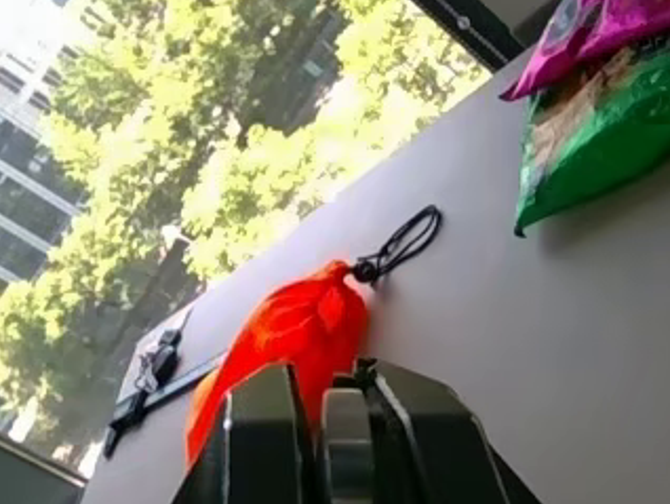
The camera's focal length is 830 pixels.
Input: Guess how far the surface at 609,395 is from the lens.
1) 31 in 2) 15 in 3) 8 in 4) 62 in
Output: 2)
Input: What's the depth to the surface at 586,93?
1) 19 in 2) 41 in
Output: 1)
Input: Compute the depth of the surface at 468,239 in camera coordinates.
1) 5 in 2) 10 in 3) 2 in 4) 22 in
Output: 4)
